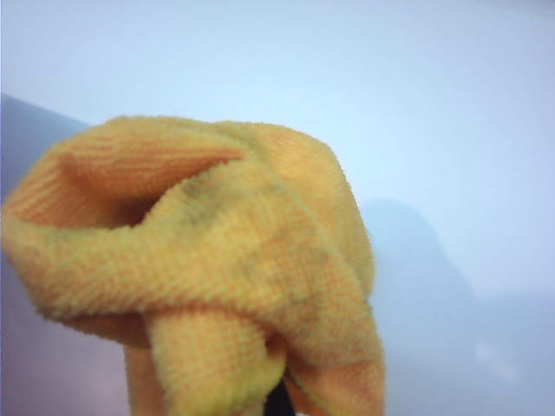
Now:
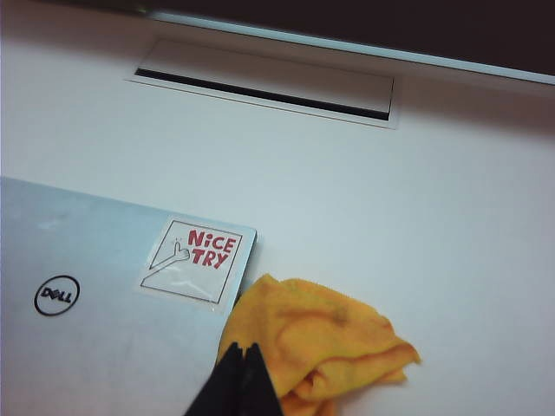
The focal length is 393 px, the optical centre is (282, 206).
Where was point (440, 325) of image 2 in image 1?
out of view
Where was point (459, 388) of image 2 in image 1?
out of view
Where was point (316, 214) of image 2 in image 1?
[478, 205]
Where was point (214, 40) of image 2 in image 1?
out of view
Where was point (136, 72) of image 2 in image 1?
out of view
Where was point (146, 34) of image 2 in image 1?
out of view
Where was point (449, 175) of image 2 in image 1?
out of view
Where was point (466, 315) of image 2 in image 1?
out of view
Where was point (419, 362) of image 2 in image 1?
out of view
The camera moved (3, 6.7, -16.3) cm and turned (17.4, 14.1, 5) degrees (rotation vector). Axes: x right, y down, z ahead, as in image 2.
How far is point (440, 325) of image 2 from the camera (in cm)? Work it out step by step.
Match in image 1: out of view, so can't triangulate
Depth ≈ 37.9 cm
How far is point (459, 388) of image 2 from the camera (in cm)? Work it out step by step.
Match in image 1: out of view, so can't triangulate
Depth ≈ 34.7 cm
